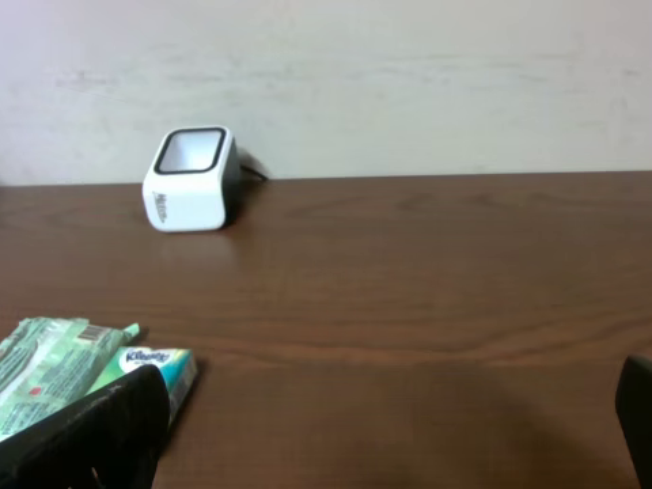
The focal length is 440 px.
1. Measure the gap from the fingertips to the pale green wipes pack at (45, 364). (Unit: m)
The straight-line distance between the gripper tips and the pale green wipes pack at (45, 364) is 0.30 meters.
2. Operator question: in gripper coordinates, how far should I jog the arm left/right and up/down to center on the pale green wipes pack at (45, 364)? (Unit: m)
The in-plane displacement from the gripper axis to the pale green wipes pack at (45, 364) amounts to 0.22 meters left and 0.12 meters down.
